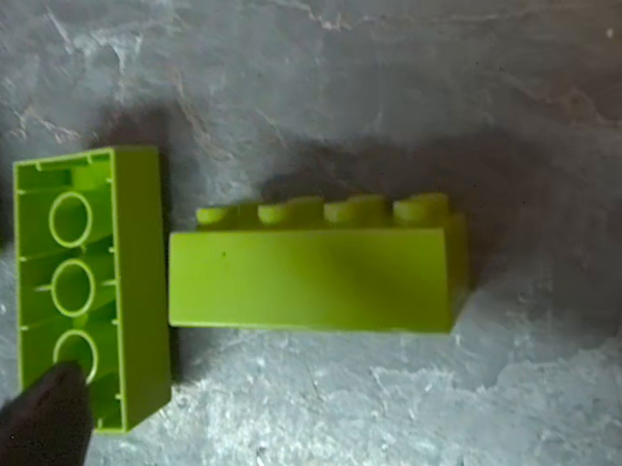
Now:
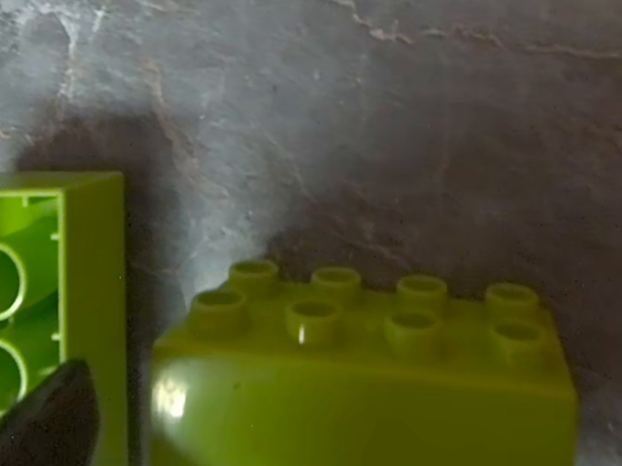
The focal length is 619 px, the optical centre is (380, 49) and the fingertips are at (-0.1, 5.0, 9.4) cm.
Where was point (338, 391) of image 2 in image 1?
[290, 249]
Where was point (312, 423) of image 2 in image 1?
[275, 273]
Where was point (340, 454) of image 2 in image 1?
[295, 292]
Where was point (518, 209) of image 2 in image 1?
[436, 139]
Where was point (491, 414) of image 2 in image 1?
[392, 251]
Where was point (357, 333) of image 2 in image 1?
[305, 213]
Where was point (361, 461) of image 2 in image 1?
[310, 296]
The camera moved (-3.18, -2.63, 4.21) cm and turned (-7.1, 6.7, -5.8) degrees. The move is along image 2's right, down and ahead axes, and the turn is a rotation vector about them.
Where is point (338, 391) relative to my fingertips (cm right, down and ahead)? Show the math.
In image 1: (290, 249)
Lens distortion: small
Without the rotation = (290, 249) rotated by (7.1, -6.7, 5.8) degrees = (202, 158)
Disparity in y = 158 - 391 = -233 px
Pixels from centre = 158 - 49 = 109 px
Depth = (focal length · move down - pixels from centre · move ahead) / disparity = (619 · (-2.63) - 109 · 4.21) / (-233) = (-1627.97 - 458.89) / (-233) = -2086.86 / (-233) = 9.0 cm
Right of the camera ≈ -0.6 cm
Down from the camera ≈ 4.6 cm
Offset = (right, down, depth) - fingertips = (-0.6, 4.6, 9.0) - (-0.1, 5.0, 9.4) = (-0.5, -0.4, -0.4) cm
Would closing now pinch that exact spot? yes
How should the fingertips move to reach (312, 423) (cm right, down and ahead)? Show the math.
In image 1: (275, 273)
Lens distortion: small
Without the rotation = (275, 273) rotated by (7.1, -6.7, 5.8) degrees = (185, 180)
Disparity in y = 180 - 423 = -243 px
Pixels from centre = 180 - 49 = 131 px
Depth = (focal length · move down - pixels from centre · move ahead) / disparity = (619 · (-2.63) - 131 · 4.21) / (-243) = (-1627.97 - 551.51) / (-243) = -2179.48 / (-243) = 9.0 cm
Right of the camera ≈ -1.0 cm
Down from the camera ≈ 5.1 cm
Offset = (right, down, depth) - fingertips = (-1.0, 5.1, 9.0) - (-0.1, 5.0, 9.4) = (-0.9, 0.1, -0.4) cm
Would closing now pinch that exact spot? yes
